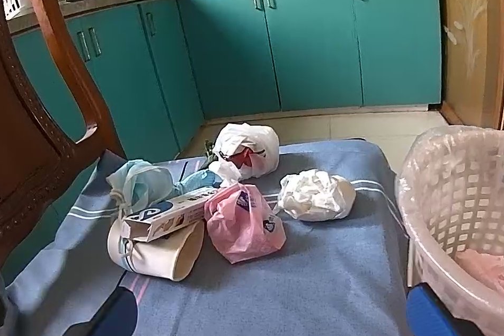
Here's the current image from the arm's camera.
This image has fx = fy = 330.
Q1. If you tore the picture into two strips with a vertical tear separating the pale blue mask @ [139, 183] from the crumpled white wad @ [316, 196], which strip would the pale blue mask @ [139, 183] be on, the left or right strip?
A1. left

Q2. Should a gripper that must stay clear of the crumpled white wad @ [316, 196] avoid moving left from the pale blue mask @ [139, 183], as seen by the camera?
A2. no

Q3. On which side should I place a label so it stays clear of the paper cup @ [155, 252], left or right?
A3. right

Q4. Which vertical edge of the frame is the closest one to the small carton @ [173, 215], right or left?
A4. left

